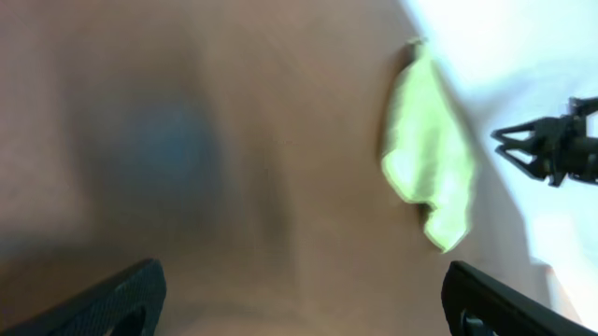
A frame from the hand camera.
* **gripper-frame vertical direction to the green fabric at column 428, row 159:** down
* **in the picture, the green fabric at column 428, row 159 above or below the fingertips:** above
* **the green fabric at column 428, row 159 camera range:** 16.9 in
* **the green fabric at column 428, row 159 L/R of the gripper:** right
